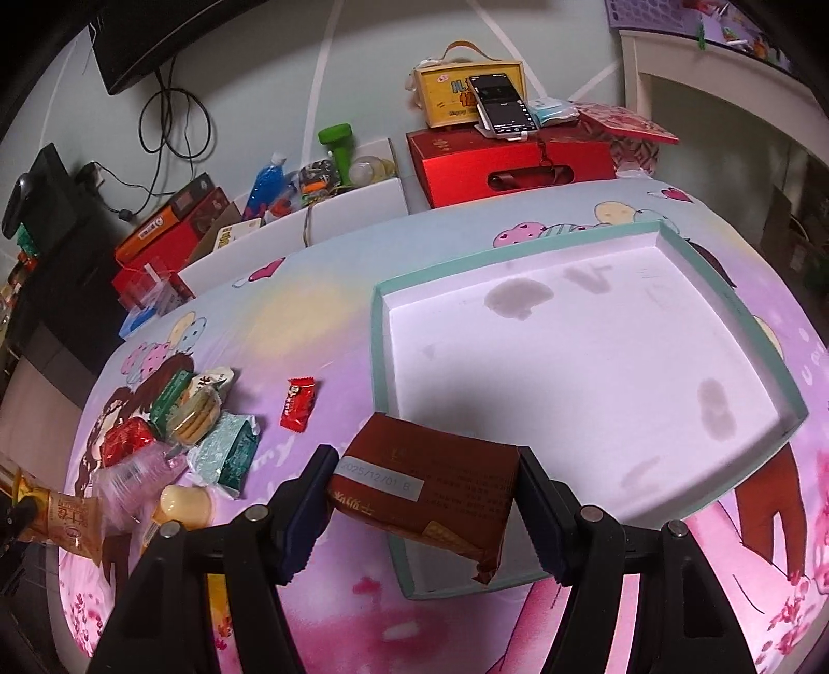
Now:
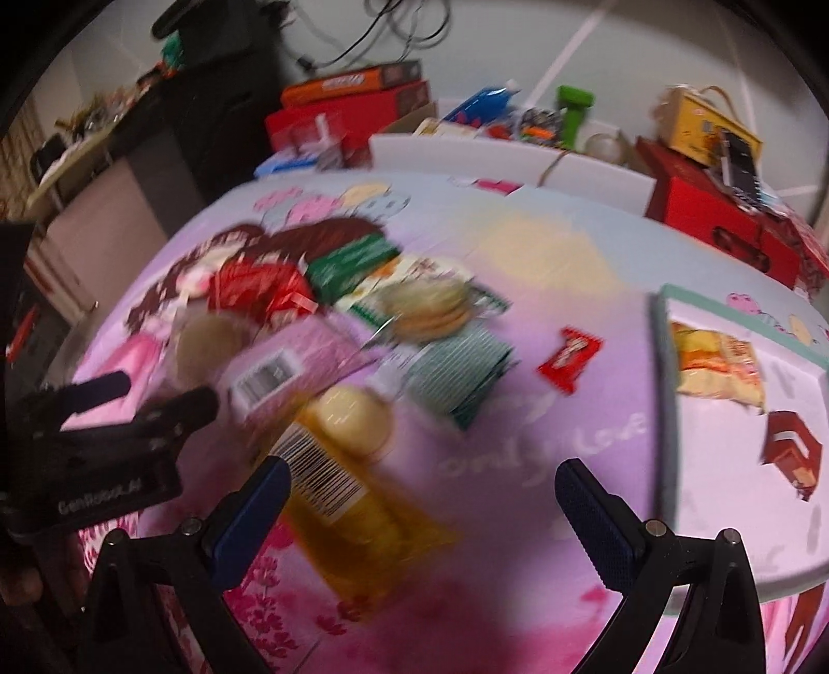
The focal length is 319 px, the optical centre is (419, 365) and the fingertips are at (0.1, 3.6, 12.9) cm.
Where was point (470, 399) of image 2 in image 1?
[229, 469]
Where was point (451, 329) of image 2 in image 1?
[206, 427]
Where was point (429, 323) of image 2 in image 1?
[191, 429]
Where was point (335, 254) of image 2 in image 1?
[161, 395]
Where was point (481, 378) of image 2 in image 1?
[231, 452]
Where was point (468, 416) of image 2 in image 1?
[238, 479]
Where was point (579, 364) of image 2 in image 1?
[300, 405]
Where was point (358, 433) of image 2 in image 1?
[181, 514]
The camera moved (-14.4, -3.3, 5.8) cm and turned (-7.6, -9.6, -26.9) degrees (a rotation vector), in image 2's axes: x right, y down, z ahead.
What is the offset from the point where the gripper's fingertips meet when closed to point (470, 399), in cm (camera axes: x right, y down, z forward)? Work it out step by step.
Match in image 1: (229, 469)
Lens distortion: too large to triangulate
Estimated depth ≈ 16.2 cm
Right of the camera = (x − centre x) × depth ÷ focal length = (470 − 419) × 16.2 ÷ 319 = 2.6 cm
Down from the camera = (y − centre y) × depth ÷ focal length = (399 − 365) × 16.2 ÷ 319 = 1.7 cm
Offset = (right, down, depth) − fingertips = (2.6, 1.7, 16.2) − (0.1, 3.6, 12.9) = (2.5, -1.9, 3.3) cm
If I closed now, would that point be between the fingertips? no
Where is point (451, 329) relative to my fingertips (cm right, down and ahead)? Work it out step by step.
Match in image 1: (206, 427)
Lens distortion: too large to triangulate
Estimated depth ≈ 17.2 cm
Right of the camera = (x − centre x) × depth ÷ focal length = (451 − 419) × 17.2 ÷ 319 = 1.7 cm
Down from the camera = (y − centre y) × depth ÷ focal length = (329 − 365) × 17.2 ÷ 319 = -1.9 cm
Offset = (right, down, depth) − fingertips = (1.7, -1.9, 17.2) − (0.1, 3.6, 12.9) = (1.6, -5.5, 4.3) cm
If I closed now, would that point be between the fingertips? no
